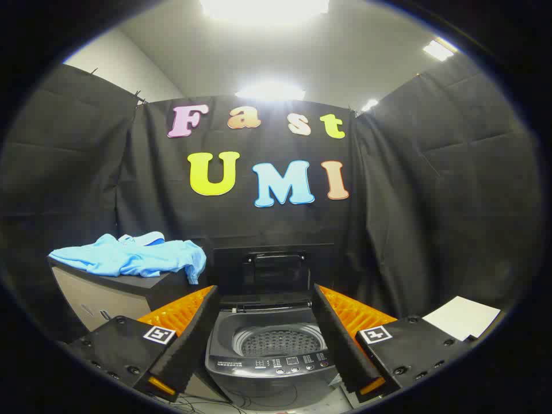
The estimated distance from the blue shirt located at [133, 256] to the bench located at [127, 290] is 10.7 cm.
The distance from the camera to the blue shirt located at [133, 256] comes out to 29.3 cm.
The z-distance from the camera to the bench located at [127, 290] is 20.8 cm.
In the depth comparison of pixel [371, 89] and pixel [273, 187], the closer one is pixel [273, 187].
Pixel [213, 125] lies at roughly 114.1 cm from the camera.
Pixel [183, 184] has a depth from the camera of 104.4 cm.
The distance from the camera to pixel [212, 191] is 107.5 cm.
